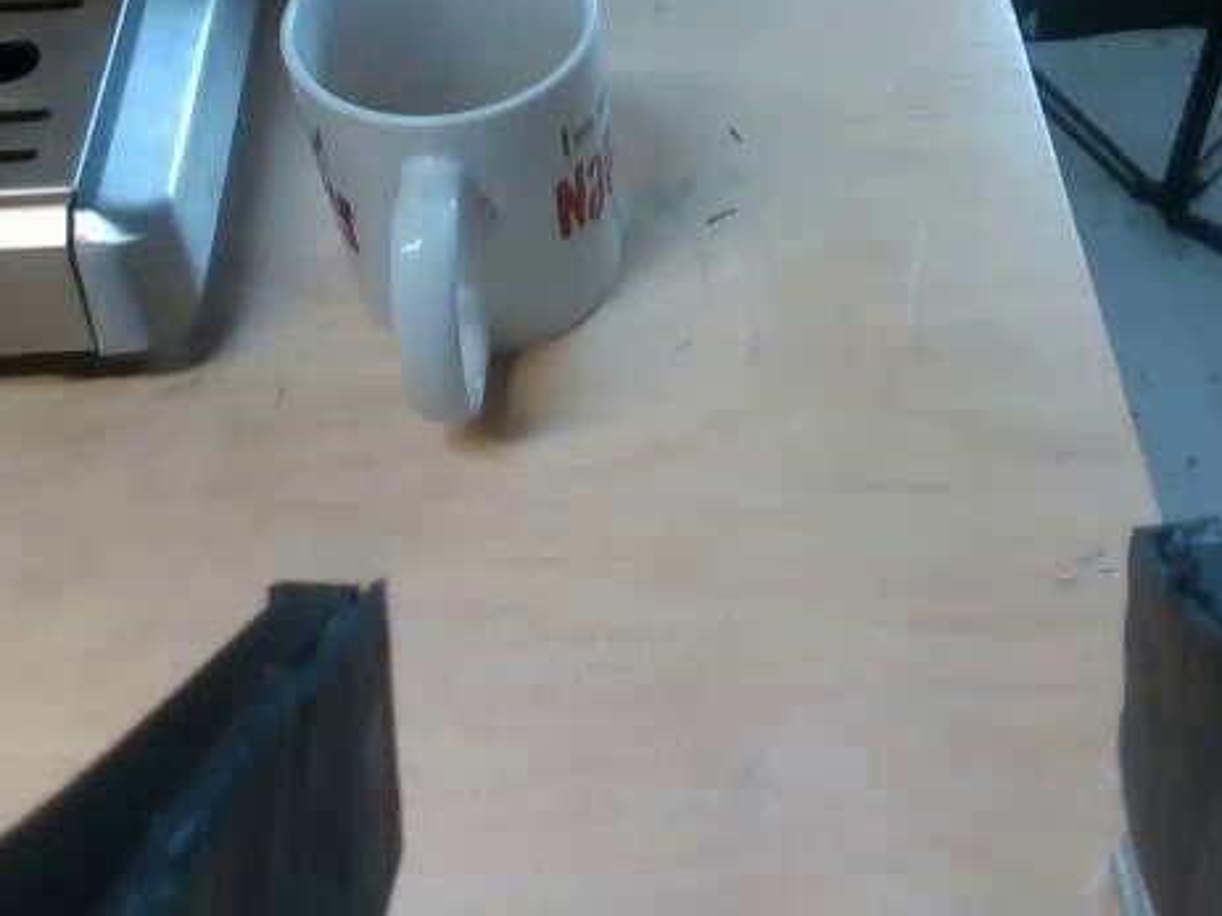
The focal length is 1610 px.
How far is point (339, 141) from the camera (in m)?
0.411
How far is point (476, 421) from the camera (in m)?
0.457
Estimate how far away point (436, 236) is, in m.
0.393
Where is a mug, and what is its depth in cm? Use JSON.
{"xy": [447, 125], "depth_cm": 39.8}
